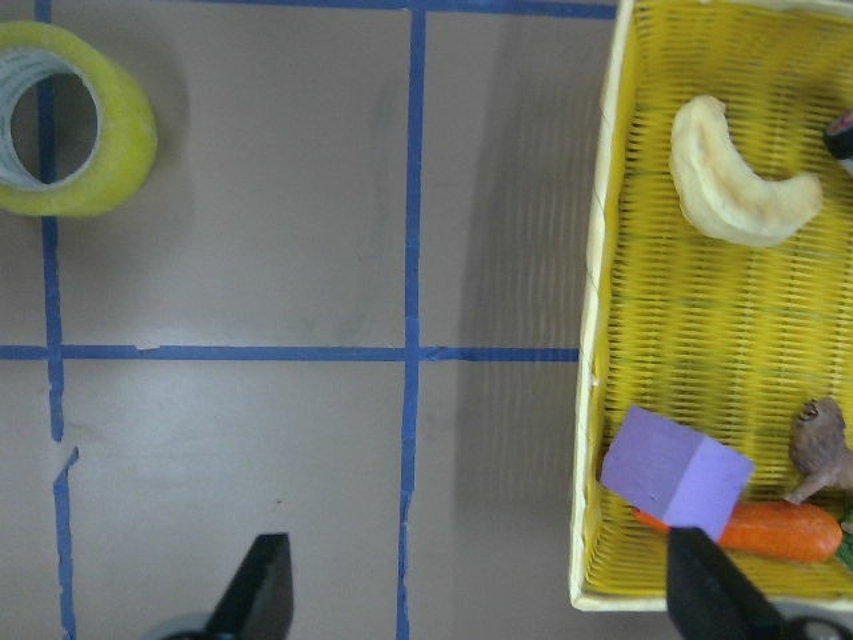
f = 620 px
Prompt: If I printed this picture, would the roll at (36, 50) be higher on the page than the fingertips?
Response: yes

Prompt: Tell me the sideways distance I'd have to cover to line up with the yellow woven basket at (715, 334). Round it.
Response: right 19 centimetres

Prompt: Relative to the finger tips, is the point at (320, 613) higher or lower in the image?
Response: lower

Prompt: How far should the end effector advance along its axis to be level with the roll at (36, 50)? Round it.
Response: about 21 centimetres

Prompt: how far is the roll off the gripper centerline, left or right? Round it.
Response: left 24 centimetres

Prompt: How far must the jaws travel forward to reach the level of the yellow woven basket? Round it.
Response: about 29 centimetres

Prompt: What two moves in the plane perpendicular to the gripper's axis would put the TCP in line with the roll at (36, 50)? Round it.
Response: left 24 centimetres, up 19 centimetres

